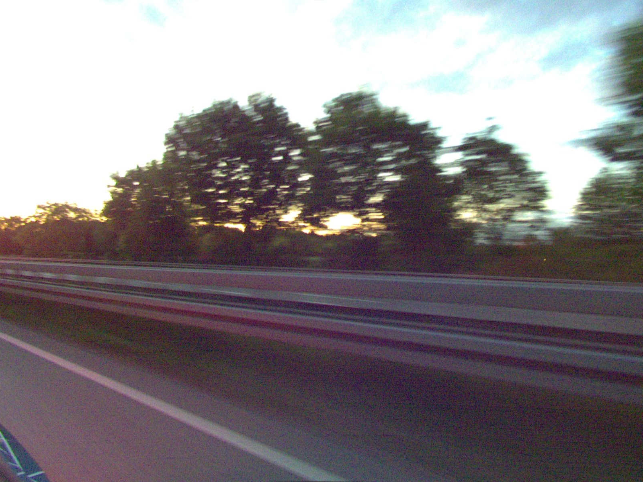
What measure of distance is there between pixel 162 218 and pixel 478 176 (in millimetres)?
29136

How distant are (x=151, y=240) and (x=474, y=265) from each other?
33747 millimetres

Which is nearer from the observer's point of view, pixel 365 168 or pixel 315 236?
pixel 365 168

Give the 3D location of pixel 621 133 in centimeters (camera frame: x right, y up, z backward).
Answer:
(1154, 400, -1540)

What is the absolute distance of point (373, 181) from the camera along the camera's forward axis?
20.3 metres

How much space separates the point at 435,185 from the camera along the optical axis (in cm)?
2202

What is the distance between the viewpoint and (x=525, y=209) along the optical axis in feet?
57.2

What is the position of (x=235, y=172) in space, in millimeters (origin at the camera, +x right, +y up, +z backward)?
(-6102, 4684, -28317)

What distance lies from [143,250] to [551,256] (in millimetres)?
39285

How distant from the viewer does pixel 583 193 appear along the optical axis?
97.3 feet

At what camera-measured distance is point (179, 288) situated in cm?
789

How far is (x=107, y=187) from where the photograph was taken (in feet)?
151

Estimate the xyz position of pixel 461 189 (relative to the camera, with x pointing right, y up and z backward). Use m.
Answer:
(6.57, 2.34, -18.80)

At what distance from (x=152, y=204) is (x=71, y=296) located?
33913 millimetres

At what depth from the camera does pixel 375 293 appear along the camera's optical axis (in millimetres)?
16199

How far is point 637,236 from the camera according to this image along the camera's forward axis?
26316 mm

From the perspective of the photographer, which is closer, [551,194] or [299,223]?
[551,194]

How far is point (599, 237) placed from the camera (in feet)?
90.5

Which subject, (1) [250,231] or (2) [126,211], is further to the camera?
(2) [126,211]

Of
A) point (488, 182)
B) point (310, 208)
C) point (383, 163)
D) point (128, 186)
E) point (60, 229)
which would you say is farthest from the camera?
point (60, 229)

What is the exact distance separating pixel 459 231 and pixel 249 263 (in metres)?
16.1

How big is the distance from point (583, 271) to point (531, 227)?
154 inches

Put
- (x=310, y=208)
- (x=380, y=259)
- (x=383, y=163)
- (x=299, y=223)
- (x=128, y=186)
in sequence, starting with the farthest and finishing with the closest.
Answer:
(x=128, y=186), (x=299, y=223), (x=310, y=208), (x=380, y=259), (x=383, y=163)
